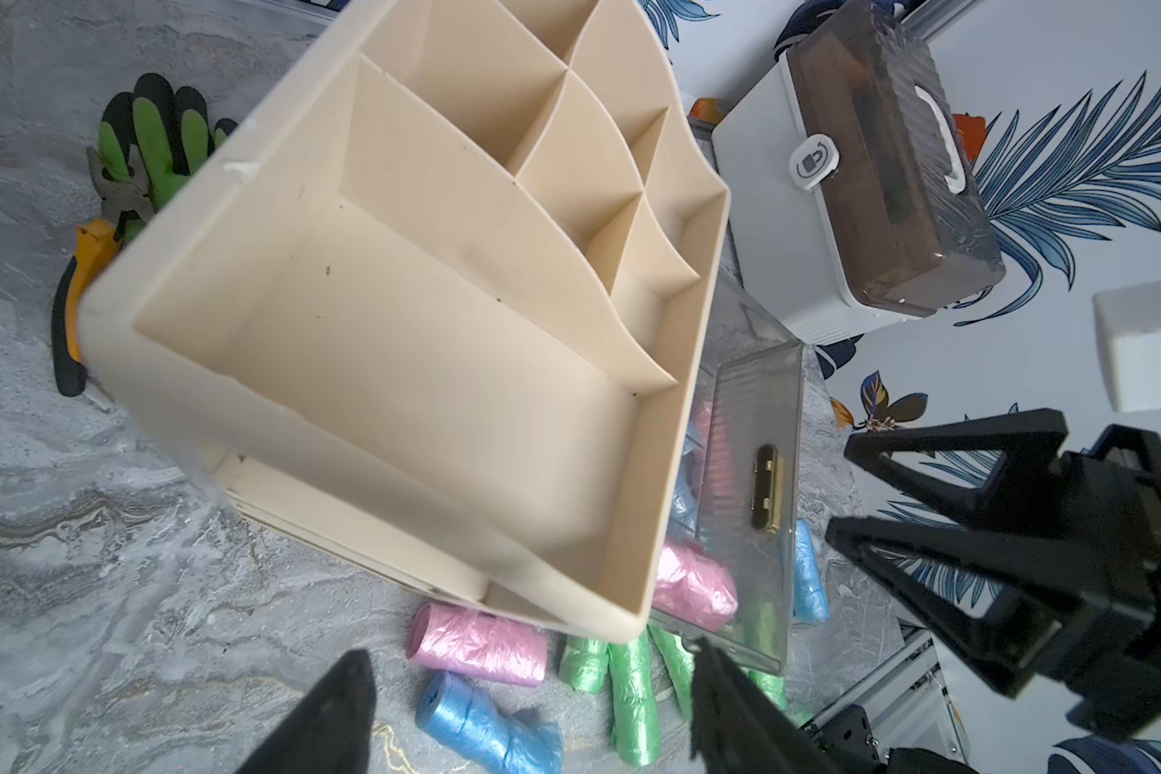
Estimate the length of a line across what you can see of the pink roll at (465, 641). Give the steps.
True size ≈ 10.7 cm
Edges: (411, 629), (546, 660)
Apparent size = √((546 − 411)² + (660 − 629)²) = 139 px
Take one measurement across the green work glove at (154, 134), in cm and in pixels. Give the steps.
True size ≈ 8.6 cm
Edges: (118, 179), (194, 88)
Apparent size = √((194 − 118)² + (179 − 88)²) = 119 px
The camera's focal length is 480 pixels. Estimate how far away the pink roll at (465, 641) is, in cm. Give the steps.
Depth = focal length × true size / apparent size = 480 × 10.7 / 139 = 36.9 cm
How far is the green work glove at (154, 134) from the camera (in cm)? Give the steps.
Depth = focal length × true size / apparent size = 480 × 8.6 / 119 = 34.7 cm
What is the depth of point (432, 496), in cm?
10.6
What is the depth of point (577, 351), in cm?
19.4
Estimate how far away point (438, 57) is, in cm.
16.6
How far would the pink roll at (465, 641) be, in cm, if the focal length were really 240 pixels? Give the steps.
Depth = focal length × true size / apparent size = 240 × 10.7 / 139 = 18.5 cm
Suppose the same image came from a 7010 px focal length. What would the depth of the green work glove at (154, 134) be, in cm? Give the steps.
Depth = focal length × true size / apparent size = 7010 × 8.6 / 119 = 506.6 cm
